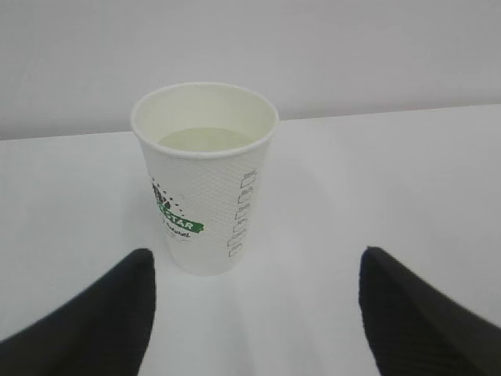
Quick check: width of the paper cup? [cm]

6.8

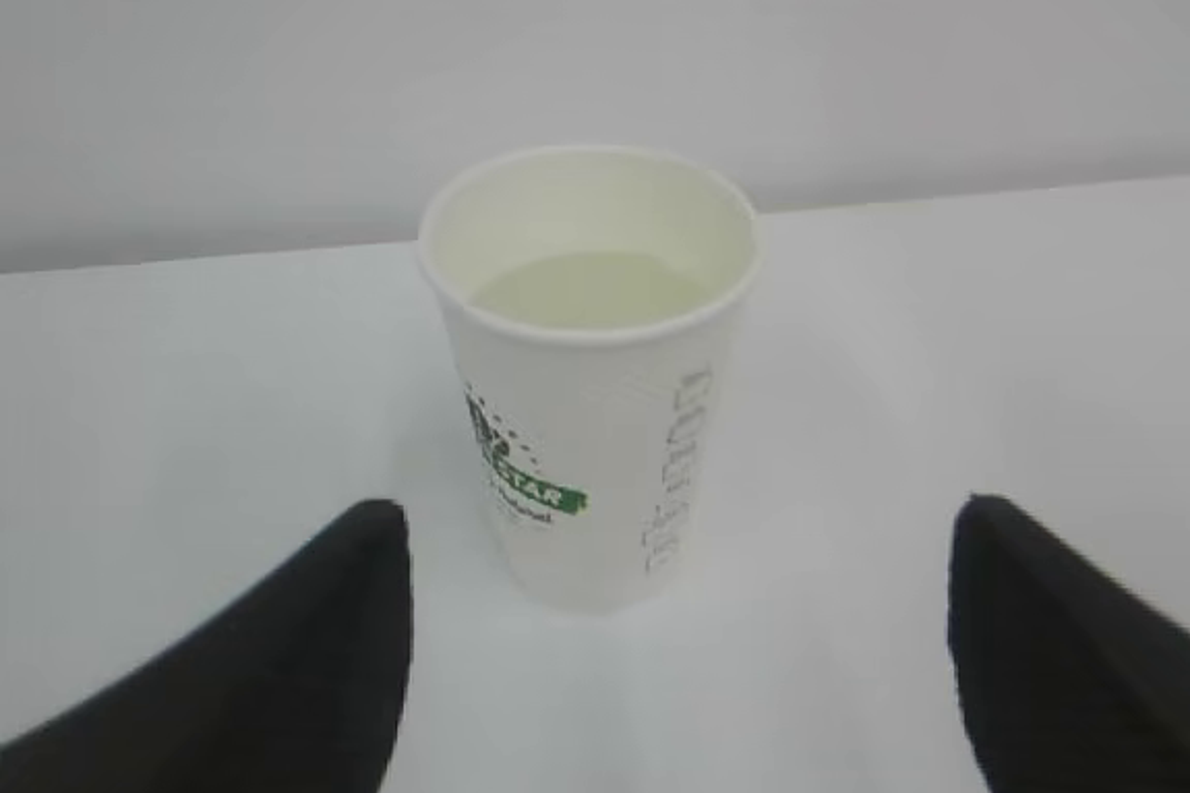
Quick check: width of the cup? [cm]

7.1

